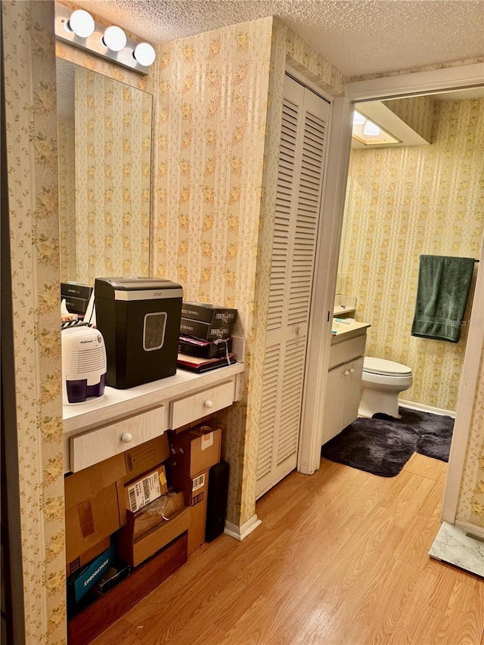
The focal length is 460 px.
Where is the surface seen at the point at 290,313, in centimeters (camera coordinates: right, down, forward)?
(26, -5, 248)

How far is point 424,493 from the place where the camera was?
2.69 meters

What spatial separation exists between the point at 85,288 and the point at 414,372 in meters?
3.10

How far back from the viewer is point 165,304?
1772 millimetres

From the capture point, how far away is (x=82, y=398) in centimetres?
148

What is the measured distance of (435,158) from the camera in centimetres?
382

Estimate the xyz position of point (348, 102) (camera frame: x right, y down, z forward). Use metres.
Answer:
(0.57, -1.19, 2.48)

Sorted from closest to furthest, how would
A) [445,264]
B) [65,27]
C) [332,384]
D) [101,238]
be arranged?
1. [65,27]
2. [101,238]
3. [332,384]
4. [445,264]

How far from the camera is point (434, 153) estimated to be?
3.82m

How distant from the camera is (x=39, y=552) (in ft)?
4.24

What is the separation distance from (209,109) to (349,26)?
0.66 meters

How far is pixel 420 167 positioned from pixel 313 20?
2.38 m

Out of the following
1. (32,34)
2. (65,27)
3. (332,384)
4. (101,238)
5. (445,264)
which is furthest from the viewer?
(445,264)

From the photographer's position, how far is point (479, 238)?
3682 mm

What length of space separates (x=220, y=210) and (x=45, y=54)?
1020mm

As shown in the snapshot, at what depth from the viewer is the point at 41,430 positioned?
4.09ft

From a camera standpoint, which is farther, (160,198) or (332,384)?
(332,384)

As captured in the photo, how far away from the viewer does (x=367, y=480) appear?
2793mm

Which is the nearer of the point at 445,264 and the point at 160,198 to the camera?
the point at 160,198

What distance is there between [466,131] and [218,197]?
2682 millimetres

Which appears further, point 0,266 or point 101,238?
point 101,238

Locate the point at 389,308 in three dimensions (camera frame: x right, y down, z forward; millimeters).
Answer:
(1348, -131, 4188)

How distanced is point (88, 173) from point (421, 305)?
116 inches
